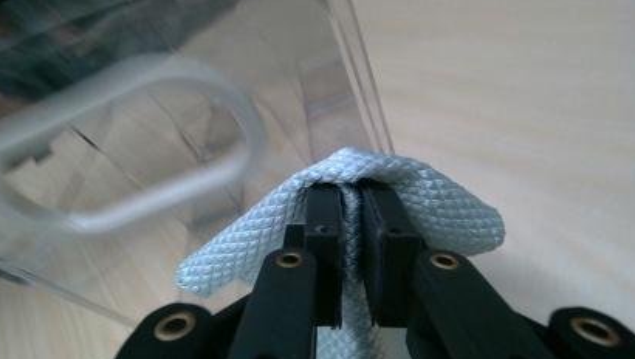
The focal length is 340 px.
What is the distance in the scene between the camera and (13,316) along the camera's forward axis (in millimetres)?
241

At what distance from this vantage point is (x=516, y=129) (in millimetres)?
196

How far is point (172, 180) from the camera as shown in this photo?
0.28 metres

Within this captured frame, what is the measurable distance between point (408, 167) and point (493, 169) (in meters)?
0.12

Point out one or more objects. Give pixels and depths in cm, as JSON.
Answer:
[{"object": "quilted cloth", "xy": [437, 206], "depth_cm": 9.3}]

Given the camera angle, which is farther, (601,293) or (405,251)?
(601,293)

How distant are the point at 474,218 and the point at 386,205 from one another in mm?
28

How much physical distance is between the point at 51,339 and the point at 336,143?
0.748ft

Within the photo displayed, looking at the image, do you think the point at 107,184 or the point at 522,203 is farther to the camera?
the point at 107,184

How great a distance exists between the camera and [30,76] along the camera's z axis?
136 mm

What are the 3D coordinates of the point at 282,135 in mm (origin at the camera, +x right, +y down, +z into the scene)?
(-28, -35, 271)

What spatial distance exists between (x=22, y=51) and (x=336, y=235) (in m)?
0.15

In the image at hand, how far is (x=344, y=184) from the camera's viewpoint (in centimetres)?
9.6

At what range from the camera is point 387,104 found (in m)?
0.25

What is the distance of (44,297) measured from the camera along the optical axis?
24.2cm

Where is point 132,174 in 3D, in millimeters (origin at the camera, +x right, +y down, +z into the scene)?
(-173, -5, 312)

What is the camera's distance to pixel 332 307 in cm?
7.3

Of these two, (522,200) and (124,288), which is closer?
(522,200)
